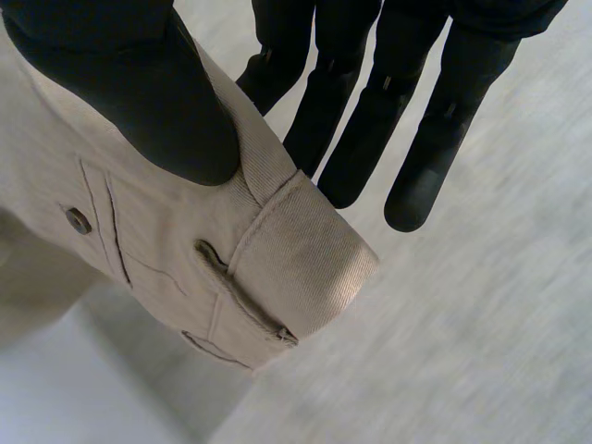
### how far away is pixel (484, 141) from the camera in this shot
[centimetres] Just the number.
53.5

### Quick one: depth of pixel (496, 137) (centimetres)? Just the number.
53.4

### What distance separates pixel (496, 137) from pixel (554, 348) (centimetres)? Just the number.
31.3

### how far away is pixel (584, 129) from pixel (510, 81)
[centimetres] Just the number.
12.6

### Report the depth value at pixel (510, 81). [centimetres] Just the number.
54.7

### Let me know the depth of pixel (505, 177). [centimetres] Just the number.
53.1

